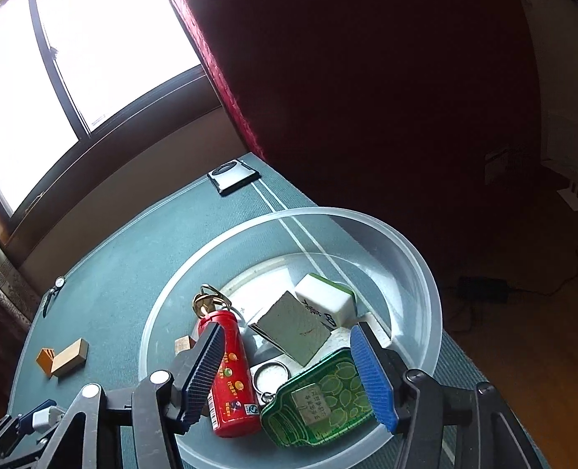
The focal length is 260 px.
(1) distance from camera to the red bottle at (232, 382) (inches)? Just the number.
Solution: 5.3
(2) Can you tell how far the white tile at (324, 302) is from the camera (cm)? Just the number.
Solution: 15.8
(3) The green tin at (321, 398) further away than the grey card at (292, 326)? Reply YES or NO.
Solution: NO
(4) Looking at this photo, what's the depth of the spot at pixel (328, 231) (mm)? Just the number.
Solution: 261
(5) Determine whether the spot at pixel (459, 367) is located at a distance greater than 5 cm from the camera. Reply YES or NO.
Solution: YES
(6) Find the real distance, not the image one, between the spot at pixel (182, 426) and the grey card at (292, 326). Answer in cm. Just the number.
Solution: 10.0
